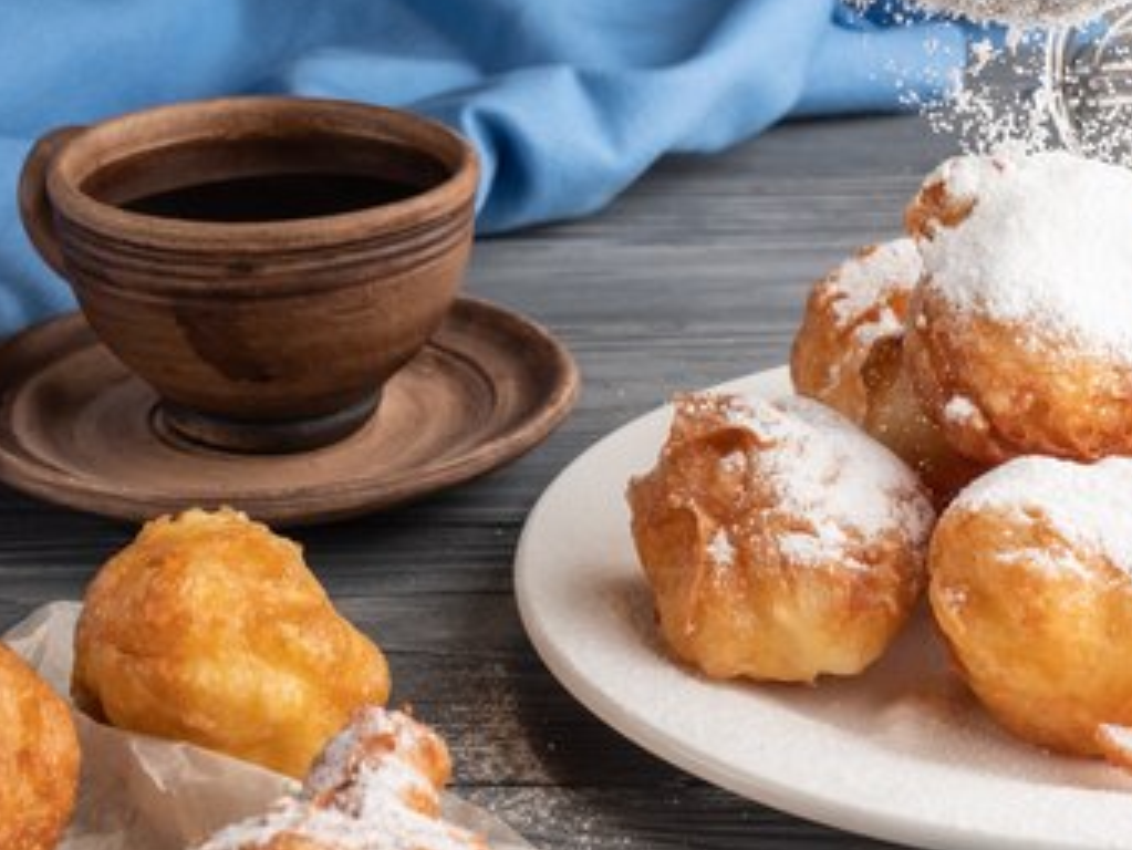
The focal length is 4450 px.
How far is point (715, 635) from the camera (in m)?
0.79
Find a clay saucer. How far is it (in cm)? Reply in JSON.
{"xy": [151, 473], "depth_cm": 91.1}
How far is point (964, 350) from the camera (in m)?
0.80
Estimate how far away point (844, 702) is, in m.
0.79
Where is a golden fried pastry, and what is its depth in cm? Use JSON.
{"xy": [1100, 323], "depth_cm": 79.8}
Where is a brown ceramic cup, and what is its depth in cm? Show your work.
Pixel: (257, 254)
Endpoints: (28, 230), (463, 273)
Size in the image = sqrt((463 - 28)^2 + (273 - 230)^2) = 437 px
True size: about 8.8 cm
Distance = focal length * true size / size in the image = 4450 * 8.8 / 437 = 89.6 cm
